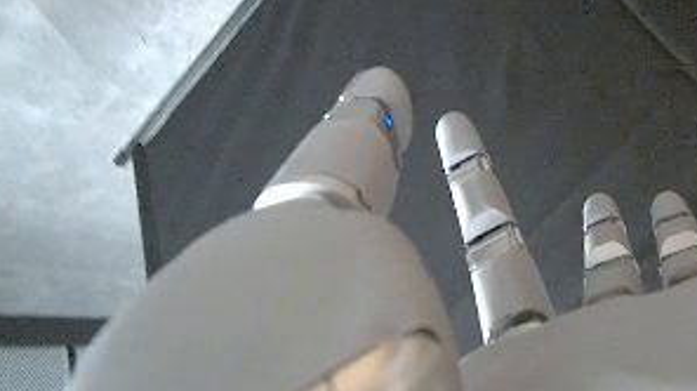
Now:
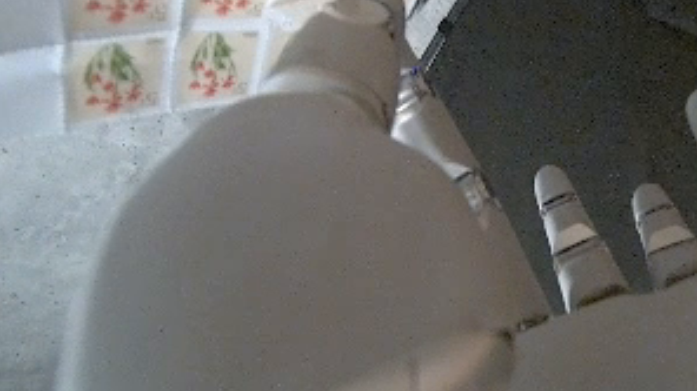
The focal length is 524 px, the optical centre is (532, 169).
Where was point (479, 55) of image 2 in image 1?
out of view
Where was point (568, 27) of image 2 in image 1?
out of view
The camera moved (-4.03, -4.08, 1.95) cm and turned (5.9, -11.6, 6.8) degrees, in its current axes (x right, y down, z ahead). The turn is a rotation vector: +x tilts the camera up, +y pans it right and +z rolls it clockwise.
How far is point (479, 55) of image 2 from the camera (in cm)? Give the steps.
Match in image 1: out of view, so can't triangulate
Depth by eye ~ 82.9 cm
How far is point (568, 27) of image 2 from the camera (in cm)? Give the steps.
Match in image 1: out of view, so can't triangulate
Depth by eye ~ 71.3 cm
